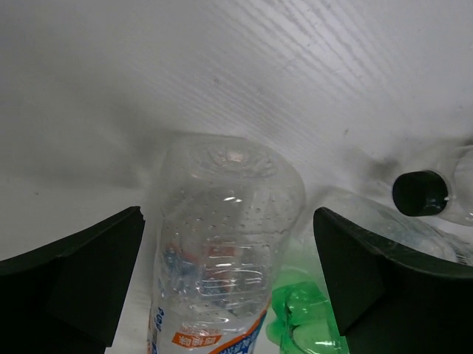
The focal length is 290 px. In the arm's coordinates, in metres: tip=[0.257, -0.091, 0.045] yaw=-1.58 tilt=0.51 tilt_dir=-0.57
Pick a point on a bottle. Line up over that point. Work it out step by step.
Bottle: pixel (233, 198)
Where the gripper would land: (217, 192)
Offset right in the image ≈ 0.010 m
Offset up in the image ≈ -0.006 m
Image right, in the arm's axes = (cos(yaw), sin(yaw)) = (cos(-1.58), sin(-1.58)) = (-0.009, -1.000)
Image up, in the arm's axes = (-sin(yaw), cos(yaw)) = (1.000, -0.009)
Move = offset right * image right + offset up * image up = 0.010 * (-0.009, -1.000) + (-0.006) * (1.000, -0.009) = (-0.006, -0.010) m
New position = tip + move = (0.257, -0.091) + (-0.006, -0.010) = (0.251, -0.101) m
Distance to move = sqrt((-0.006)^2 + (-0.010)^2) = 0.012 m
Lined up to begin with (within 0.02 m)? 0.012 < 0.02, so yes
